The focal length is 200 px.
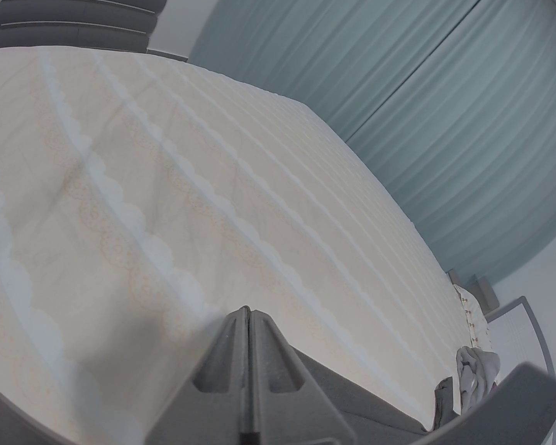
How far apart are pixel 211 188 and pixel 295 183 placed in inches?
6.03

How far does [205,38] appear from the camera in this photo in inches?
52.41

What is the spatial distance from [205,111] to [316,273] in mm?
267

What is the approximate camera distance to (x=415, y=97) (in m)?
1.003

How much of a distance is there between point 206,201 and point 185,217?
0.097 ft

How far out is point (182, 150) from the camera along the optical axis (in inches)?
7.11

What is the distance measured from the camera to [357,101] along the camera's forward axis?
1.152 metres

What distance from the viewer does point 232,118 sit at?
302 millimetres

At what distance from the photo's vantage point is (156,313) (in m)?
0.093

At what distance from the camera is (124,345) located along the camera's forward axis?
0.073 meters

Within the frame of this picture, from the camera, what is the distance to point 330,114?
1252mm

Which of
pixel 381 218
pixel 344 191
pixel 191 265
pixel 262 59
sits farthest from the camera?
pixel 262 59

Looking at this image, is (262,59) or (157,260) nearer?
(157,260)

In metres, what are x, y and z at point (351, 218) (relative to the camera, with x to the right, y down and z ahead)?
(0.137, -0.006, 0.370)

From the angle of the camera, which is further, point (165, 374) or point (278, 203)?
point (278, 203)

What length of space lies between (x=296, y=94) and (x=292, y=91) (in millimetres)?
42

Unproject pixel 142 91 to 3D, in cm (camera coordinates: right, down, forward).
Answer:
(-17.0, -17.0, 19.1)

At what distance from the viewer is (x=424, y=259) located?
729 millimetres

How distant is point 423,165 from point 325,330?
1.414 m

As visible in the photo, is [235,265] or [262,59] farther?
[262,59]

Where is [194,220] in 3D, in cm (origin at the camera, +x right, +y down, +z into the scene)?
(-6.4, -0.1, 14.5)

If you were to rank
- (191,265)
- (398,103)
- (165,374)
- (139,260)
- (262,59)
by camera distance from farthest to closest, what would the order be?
(262,59) > (398,103) > (191,265) > (139,260) > (165,374)

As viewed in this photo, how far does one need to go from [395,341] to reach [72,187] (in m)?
0.388
